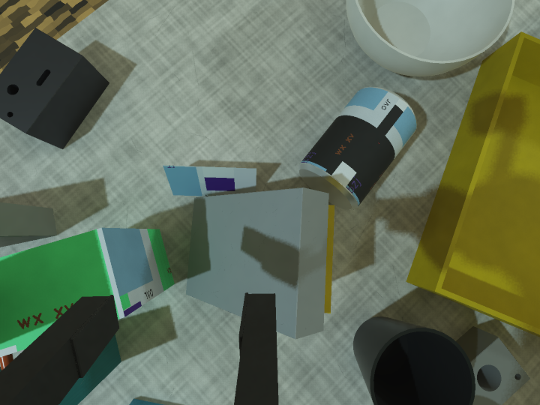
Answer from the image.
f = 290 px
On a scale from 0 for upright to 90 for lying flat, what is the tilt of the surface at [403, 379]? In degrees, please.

10 degrees.

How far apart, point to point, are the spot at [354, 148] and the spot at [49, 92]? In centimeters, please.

29.5 cm.

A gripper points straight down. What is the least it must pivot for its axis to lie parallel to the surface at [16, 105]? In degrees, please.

90 degrees.

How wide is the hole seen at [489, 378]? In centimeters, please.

2.6 cm.

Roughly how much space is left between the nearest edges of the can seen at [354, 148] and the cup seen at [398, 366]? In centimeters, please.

11.4 cm.

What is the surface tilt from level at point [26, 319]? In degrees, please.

0 degrees.

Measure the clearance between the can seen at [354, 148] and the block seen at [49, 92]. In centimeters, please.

23.7 cm.

